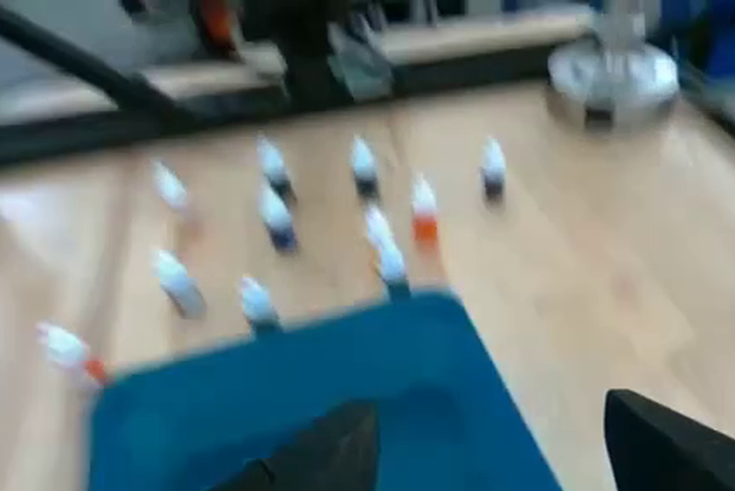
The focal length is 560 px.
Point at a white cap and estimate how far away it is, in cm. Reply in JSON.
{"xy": [273, 207], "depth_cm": 41.4}
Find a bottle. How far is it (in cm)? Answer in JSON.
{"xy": [177, 283], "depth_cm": 37.2}
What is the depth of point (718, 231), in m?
0.430
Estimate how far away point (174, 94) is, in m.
0.581
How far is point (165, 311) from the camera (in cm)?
39.9
